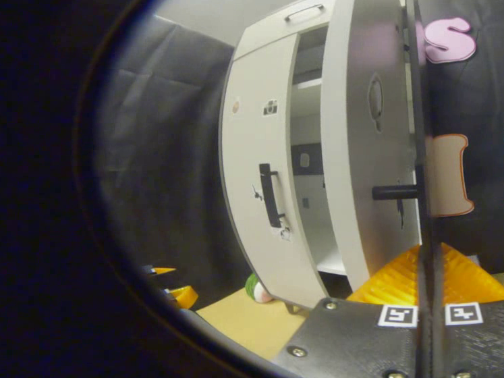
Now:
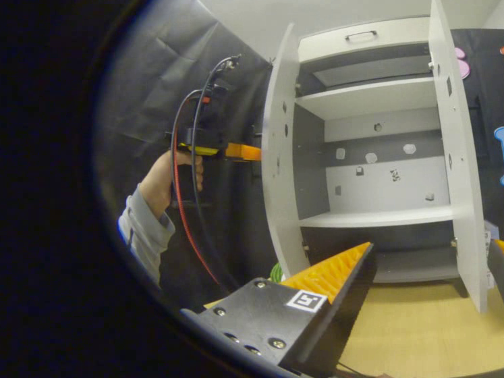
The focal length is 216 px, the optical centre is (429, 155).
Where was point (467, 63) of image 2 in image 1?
[473, 39]
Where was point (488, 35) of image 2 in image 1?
[503, 4]
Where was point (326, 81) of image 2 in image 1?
hidden
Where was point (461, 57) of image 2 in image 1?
[464, 29]
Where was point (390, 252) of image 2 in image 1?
hidden
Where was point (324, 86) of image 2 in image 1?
hidden
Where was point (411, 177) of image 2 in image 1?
hidden
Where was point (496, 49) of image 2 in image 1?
out of view
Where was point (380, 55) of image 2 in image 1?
hidden
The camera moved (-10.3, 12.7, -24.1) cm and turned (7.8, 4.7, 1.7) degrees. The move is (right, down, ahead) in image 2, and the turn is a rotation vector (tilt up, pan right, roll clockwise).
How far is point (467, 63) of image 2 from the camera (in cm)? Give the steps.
In image 1: (473, 39)
Lens distortion: too large to triangulate
Estimated depth ≈ 96.2 cm
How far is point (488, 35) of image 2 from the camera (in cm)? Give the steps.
In image 1: (503, 4)
Lens distortion: too large to triangulate
Estimated depth ≈ 97.8 cm
